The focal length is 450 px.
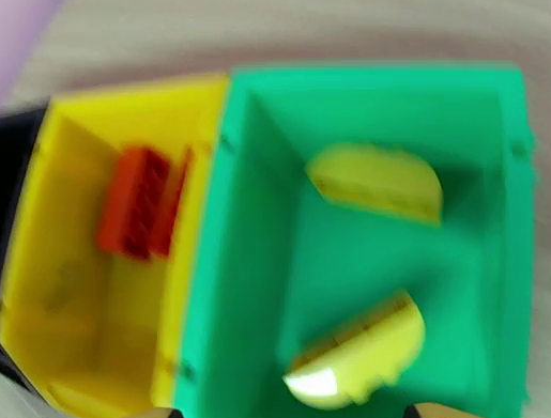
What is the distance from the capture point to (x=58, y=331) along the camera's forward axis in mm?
231

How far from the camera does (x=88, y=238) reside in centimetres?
25.5

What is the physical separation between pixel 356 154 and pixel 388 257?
0.05m

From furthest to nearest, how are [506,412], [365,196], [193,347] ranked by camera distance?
[365,196]
[193,347]
[506,412]

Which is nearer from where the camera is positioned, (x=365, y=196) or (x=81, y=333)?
(x=365, y=196)

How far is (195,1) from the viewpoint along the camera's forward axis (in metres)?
0.33

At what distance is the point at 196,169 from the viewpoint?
18.1 centimetres

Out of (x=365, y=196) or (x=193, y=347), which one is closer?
(x=193, y=347)

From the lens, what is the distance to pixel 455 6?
0.24m

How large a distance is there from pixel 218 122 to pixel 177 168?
101mm

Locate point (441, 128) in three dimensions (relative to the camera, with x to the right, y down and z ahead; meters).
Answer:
(0.069, -0.033, 0.177)

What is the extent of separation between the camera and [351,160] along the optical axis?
0.20m

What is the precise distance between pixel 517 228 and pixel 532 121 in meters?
0.11

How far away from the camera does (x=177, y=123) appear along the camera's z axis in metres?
0.23

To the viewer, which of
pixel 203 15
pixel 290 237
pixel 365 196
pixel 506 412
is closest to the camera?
pixel 506 412

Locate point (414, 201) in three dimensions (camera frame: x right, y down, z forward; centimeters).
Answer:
(6.1, -0.3, 19.2)

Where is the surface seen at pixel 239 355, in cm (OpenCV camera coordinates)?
(-1.5, 6.1, 18.0)

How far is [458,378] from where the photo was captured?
186 millimetres

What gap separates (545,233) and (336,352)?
11.8 cm

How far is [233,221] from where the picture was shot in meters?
0.17

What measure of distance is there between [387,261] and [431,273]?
0.074 feet

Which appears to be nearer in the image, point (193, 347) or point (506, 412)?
point (506, 412)

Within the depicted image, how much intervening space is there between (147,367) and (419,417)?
0.672 ft
